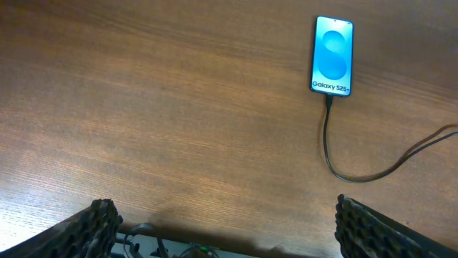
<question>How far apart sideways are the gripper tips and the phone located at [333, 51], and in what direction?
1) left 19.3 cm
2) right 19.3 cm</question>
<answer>2</answer>
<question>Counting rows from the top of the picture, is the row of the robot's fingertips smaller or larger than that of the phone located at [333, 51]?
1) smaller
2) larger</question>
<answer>2</answer>
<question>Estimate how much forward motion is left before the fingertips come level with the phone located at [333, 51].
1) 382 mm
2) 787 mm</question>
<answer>1</answer>
